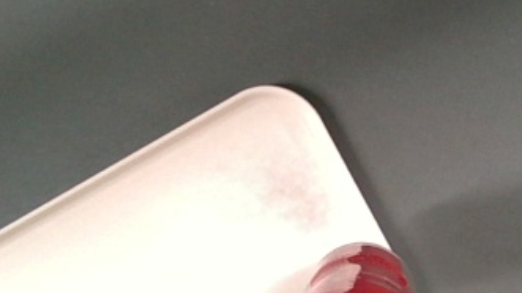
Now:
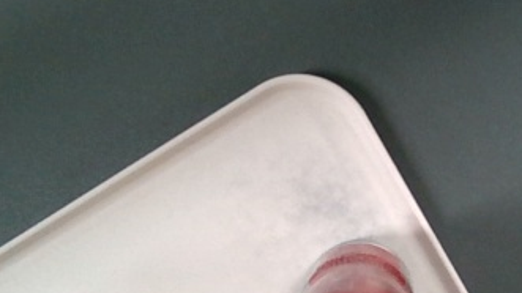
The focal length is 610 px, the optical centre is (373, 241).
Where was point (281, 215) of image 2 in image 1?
[254, 195]
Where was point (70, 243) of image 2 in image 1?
[85, 212]
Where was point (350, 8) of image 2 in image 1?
[312, 35]
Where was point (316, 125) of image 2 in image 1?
[283, 125]
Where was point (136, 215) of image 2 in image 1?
[139, 191]
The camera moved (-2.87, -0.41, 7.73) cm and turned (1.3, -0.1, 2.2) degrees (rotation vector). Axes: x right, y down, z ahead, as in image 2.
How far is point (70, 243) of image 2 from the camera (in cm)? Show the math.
Match in image 1: (85, 212)
Lens distortion: small
With the camera's turn undone = (85, 212) rotated by (-1.3, 0.1, -2.2) degrees = (86, 237)
Parallax in x = 86 - 70 = 16 px
Pixels from centre = 86 - 373 = -287 px
Depth = (focal length * move right - pixels from centre * move ahead) / parallax = (610 * (-2.87) - (-287) * 7.73) / 16 = (-1750.7 - (-2218.51)) / 16 = 467.81 / 16 = 29.2 cm
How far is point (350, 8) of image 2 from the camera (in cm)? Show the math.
Match in image 1: (312, 35)
Lens distortion: small
With the camera's turn undone = (312, 35) rotated by (-1.3, 0.1, -2.2) degrees = (306, 53)
Parallax in y = 53 - 8 = 45 px
Pixels from centre = 53 - 241 = -188 px
Depth = (focal length * move down - pixels from centre * move ahead) / parallax = (610 * (-0.41) - (-188) * 7.73) / 45 = (-250.1 - (-1453.24)) / 45 = 1203.14 / 45 = 26.7 cm
